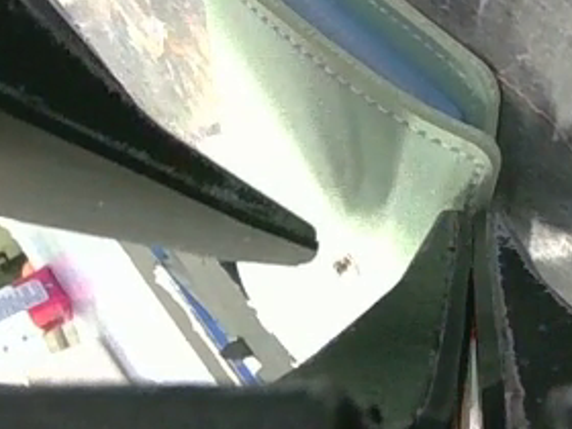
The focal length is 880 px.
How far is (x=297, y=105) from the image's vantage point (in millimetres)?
169

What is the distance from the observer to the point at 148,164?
13.8cm

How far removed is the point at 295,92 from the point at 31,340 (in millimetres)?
692

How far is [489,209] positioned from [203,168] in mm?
47

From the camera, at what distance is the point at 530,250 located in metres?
0.153

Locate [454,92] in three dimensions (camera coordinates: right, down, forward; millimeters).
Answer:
(28, -20, 144)

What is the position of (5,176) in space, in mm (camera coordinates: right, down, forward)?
(-41, -6, 146)

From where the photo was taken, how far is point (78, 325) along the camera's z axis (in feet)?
2.710

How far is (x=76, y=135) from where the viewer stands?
0.430 feet

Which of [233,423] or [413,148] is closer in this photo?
[233,423]

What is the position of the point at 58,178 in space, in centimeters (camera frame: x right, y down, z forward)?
(-3.3, -0.6, 14.3)

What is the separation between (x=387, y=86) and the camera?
0.484 feet

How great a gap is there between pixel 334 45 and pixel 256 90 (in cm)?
3.1

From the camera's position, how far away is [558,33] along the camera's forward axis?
0.387ft

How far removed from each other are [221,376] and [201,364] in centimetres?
3.1

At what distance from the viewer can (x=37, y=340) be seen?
2.683 ft

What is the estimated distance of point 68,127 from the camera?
0.130 meters

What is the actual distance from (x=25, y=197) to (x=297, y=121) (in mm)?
49

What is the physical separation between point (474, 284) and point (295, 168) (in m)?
0.080
